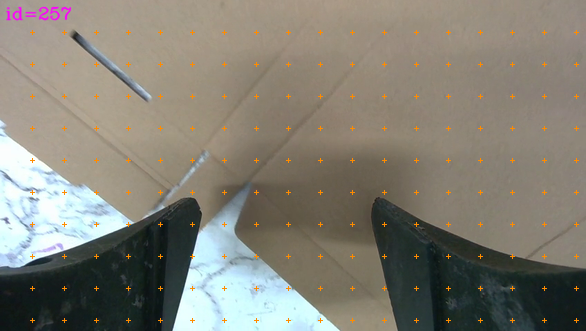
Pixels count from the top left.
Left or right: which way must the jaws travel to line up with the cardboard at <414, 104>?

Right, as far as I can tell.

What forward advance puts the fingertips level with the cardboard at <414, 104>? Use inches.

1.5 in.

